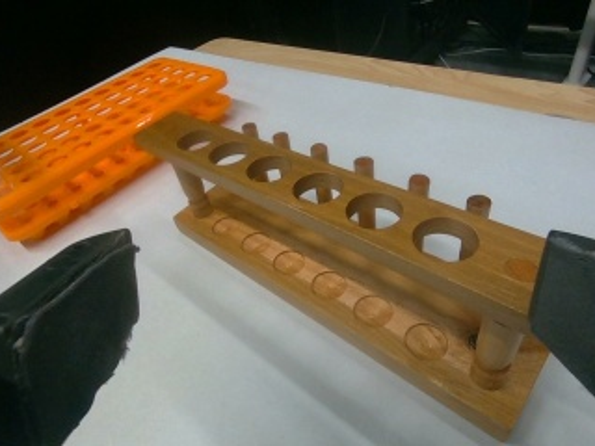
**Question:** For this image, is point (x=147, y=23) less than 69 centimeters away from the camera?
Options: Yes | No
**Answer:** No

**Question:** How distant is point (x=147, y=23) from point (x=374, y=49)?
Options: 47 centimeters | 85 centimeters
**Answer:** 85 centimeters

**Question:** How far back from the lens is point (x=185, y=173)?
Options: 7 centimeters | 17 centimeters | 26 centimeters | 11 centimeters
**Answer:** 26 centimeters

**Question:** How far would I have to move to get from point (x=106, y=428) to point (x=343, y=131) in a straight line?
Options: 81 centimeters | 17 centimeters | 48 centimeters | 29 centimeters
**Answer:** 29 centimeters

